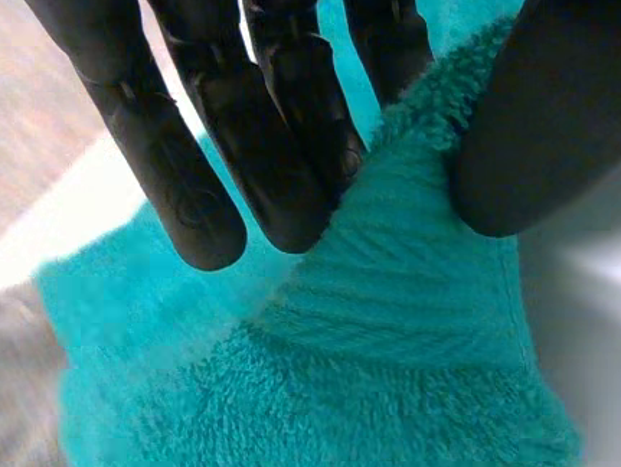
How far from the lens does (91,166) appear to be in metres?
0.607

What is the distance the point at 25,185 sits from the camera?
25.01 inches

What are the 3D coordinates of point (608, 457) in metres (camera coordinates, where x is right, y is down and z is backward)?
(0.064, 0.048, -0.114)

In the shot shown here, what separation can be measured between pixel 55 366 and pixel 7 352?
0.039m

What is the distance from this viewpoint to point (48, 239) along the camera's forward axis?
525mm

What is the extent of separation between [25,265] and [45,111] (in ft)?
0.622

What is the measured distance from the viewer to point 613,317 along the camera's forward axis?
0.133 m

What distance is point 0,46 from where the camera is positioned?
0.587 m

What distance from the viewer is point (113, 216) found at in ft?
1.452

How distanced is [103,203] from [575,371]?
42.6 centimetres

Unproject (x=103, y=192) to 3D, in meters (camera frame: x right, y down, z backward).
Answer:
(-0.178, -0.035, -0.507)

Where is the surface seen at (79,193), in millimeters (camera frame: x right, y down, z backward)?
(-219, -37, -563)

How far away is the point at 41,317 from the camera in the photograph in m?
0.317

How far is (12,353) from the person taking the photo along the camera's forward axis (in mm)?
315

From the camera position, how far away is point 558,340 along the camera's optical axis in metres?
0.135

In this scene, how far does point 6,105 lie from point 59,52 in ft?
0.250
